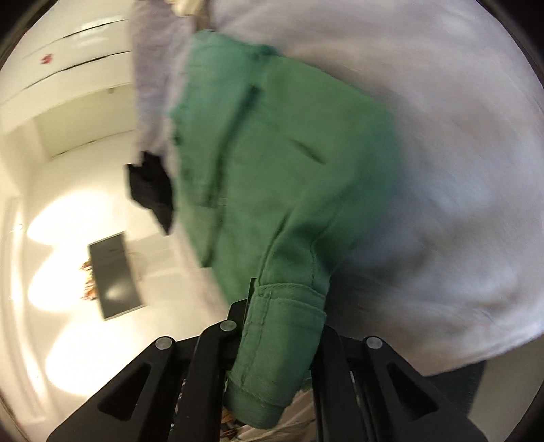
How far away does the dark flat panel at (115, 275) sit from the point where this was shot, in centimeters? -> 130.6
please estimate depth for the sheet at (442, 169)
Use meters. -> 0.077
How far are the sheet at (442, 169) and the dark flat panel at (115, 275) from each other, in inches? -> 73.2
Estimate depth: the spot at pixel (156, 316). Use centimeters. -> 133.9
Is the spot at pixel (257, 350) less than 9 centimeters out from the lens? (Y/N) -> Y
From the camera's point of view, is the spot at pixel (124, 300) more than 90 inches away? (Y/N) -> N
